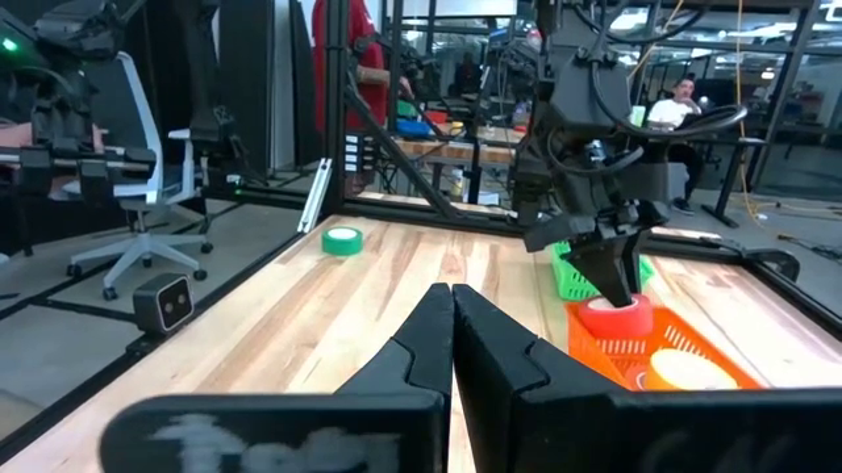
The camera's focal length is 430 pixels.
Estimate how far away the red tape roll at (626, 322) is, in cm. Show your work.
Real size: about 7.6 cm
Edges: (579, 318), (653, 315)
Size in pixels = sqrt((653 - 579)^2 + (318 - 315)^2) = 74 px
Distance from the camera = focal length * real size / size in pixels = 430 * 7.6 / 74 = 44.2 cm
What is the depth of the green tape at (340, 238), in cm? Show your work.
Real size: about 5.8 cm
Edges: (322, 241), (362, 241)
Size in pixels = 362 - 322 = 40 px
Distance from the camera = focal length * real size / size in pixels = 430 * 5.8 / 40 = 62.4 cm
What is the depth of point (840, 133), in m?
3.522
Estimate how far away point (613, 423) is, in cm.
3.9
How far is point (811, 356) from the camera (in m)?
0.467
